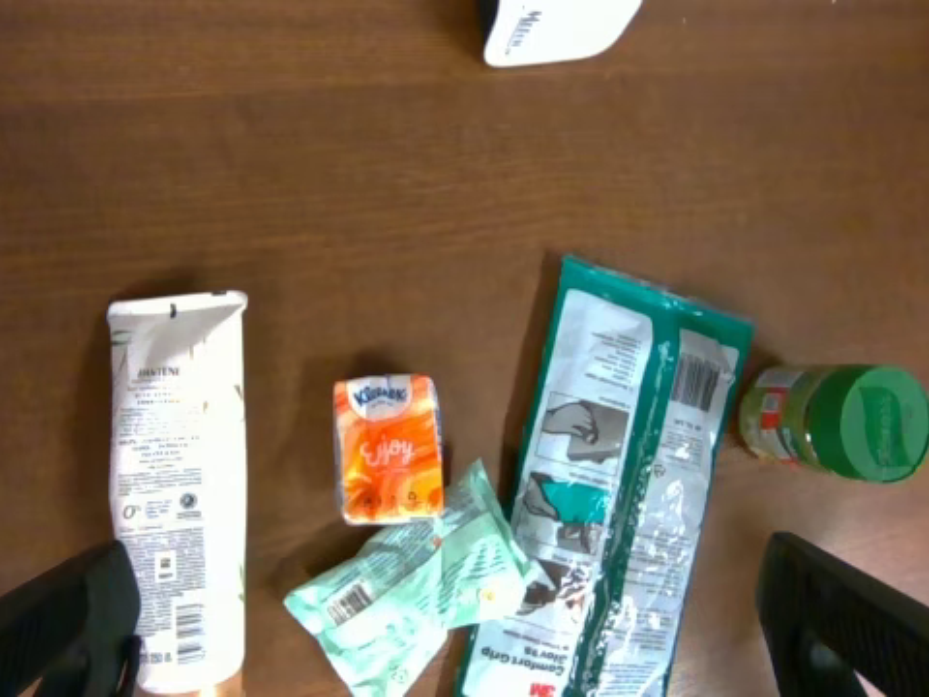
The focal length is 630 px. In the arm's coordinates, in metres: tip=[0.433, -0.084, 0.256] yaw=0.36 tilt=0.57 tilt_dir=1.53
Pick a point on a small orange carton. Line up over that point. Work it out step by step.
Small orange carton: pixel (386, 409)
Where the gripper would land: (335, 443)
Gap right in the image ≈ 0.026 m
Gap up in the image ≈ 0.018 m
Image right, in the arm's axes = (cos(yaw), sin(yaw)) = (cos(0.36), sin(0.36)) = (0.936, 0.352)
Image up, in the arm's axes = (-sin(yaw), cos(yaw)) = (-0.352, 0.936)
Move = gap right × image right + gap up × image up = 0.026 × (0.936, 0.352) + 0.018 × (-0.352, 0.936) = (0.018, 0.026) m
New position = tip + move = (0.433, -0.084) + (0.018, 0.026) = (0.451, -0.058) m
Length of the move = √(0.018² + 0.026²) = 0.032 m
Lined up already (within 0.02 m)? 0.032 ≥ 0.02, so no
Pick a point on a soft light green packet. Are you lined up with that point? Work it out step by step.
Soft light green packet: pixel (434, 579)
Where the gripper would land: (335, 443)
Gap right in the image ≈ 0.052 m
Gap up in the image ≈ -0.071 m
Image right, in the arm's axes = (cos(yaw), sin(yaw)) = (cos(0.36), sin(0.36)) = (0.936, 0.352)
Image up, in the arm's axes = (-sin(yaw), cos(yaw)) = (-0.352, 0.936)
Move = gap right × image right + gap up × image up = 0.052 × (0.936, 0.352) + (-0.071) × (-0.352, 0.936) = (0.074, -0.048) m
New position = tip + move = (0.433, -0.084) + (0.074, -0.048) = (0.507, -0.132) m
Length of the move = √(0.074² + (-0.048)²) = 0.088 m
Lined up (within 0.02 m)? 0.088 ≥ 0.02, so no
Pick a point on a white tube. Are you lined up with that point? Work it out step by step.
White tube: pixel (175, 335)
Where the gripper would land: (335, 443)
Gap right in the image ≈ -0.080 m
Gap up in the image ≈ 0.054 m
Image right, in the arm's axes = (cos(yaw), sin(yaw)) = (cos(0.36), sin(0.36)) = (0.936, 0.352)
Image up, in the arm's axes = (-sin(yaw), cos(yaw)) = (-0.352, 0.936)
Move = gap right × image right + gap up × image up = -0.080 × (0.936, 0.352) + 0.054 × (-0.352, 0.936) = (-0.094, 0.022) m
New position = tip + move = (0.433, -0.084) + (-0.094, 0.022) = (0.339, -0.062) m
Length of the move = √((-0.094)² + 0.022²) = 0.097 m
Lined up (within 0.02 m)? 0.097 ≥ 0.02, so no
